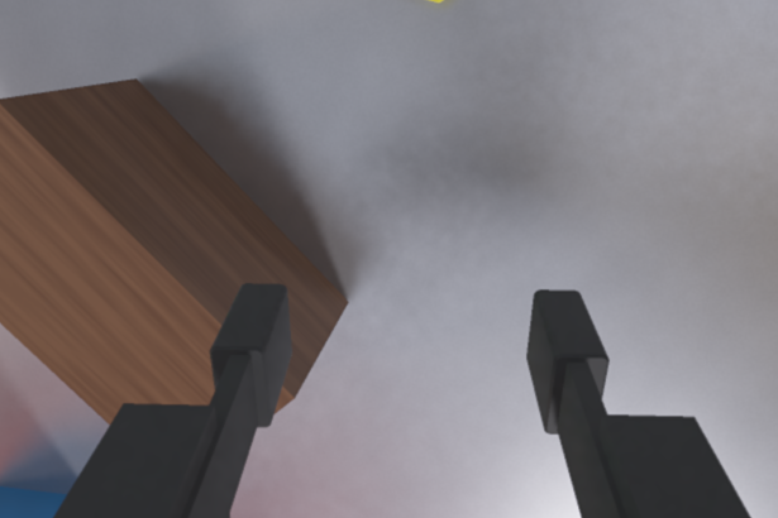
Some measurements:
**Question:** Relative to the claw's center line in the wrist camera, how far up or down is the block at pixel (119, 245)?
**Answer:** up 0.4 inches

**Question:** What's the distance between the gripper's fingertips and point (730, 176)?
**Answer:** 4.3 inches

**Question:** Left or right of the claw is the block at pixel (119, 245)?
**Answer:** left

